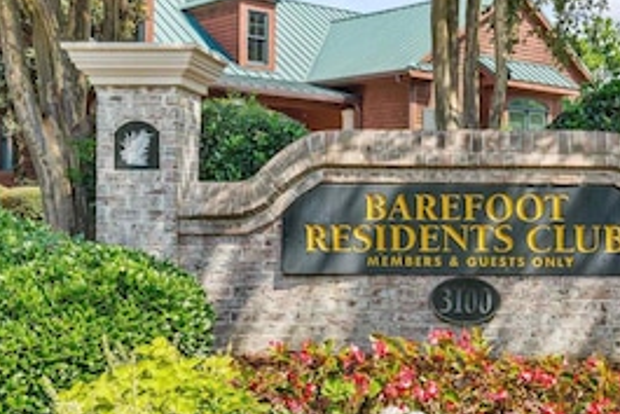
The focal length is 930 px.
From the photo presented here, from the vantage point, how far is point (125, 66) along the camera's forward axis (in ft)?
25.4

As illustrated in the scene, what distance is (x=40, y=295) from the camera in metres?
5.64

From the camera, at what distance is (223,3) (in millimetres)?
25691

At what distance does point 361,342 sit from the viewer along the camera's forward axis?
770cm

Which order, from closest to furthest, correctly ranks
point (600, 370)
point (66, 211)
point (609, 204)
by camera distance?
point (600, 370) → point (609, 204) → point (66, 211)

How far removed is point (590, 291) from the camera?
7415mm

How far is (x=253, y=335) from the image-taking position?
7.80 m

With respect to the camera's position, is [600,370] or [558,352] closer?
[600,370]

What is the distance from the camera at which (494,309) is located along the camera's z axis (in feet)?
24.7

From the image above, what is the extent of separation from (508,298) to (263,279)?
2.02 m

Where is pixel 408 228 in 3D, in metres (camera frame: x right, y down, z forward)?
(0.81, 0.17, 7.62)

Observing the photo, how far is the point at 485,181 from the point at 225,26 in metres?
19.1

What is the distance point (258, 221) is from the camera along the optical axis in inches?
306

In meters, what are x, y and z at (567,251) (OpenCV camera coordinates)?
(2.11, 0.37, 7.43)

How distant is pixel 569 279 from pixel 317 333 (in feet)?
7.00

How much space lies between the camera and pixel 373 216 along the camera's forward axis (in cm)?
765

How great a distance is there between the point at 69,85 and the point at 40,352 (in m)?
4.93

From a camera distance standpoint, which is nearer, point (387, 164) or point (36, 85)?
point (387, 164)

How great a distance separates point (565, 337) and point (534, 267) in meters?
0.63

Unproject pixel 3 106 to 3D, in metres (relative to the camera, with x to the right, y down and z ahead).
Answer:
(-7.23, -2.43, 24.08)

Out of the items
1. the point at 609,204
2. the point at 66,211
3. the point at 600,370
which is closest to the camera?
the point at 600,370

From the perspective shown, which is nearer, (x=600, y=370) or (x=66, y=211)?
(x=600, y=370)

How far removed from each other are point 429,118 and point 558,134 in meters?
14.5
